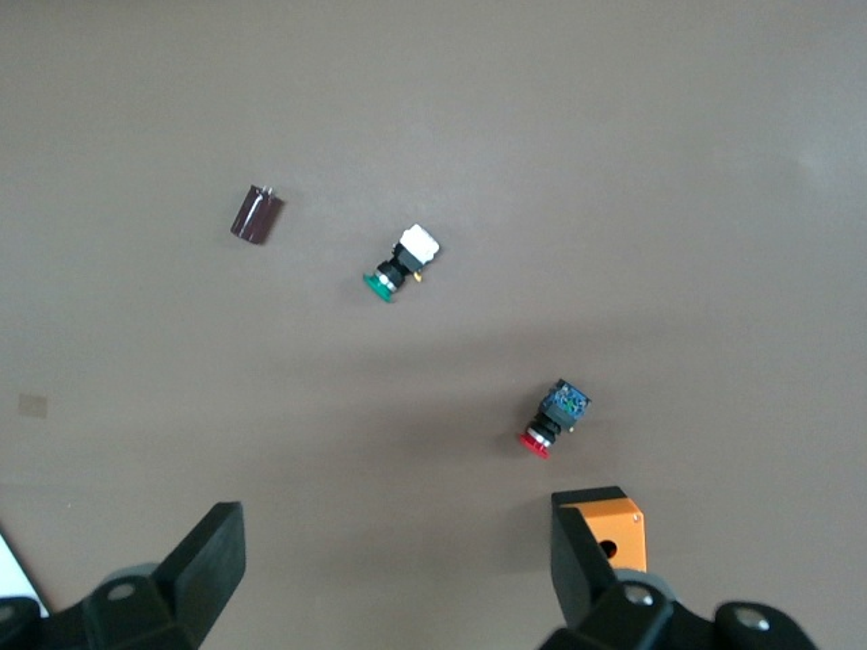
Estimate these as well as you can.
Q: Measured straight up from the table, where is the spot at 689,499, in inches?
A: 0.0
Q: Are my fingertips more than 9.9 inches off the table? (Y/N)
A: Y
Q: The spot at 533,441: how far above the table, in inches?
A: 0.9
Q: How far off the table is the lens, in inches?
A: 21.3
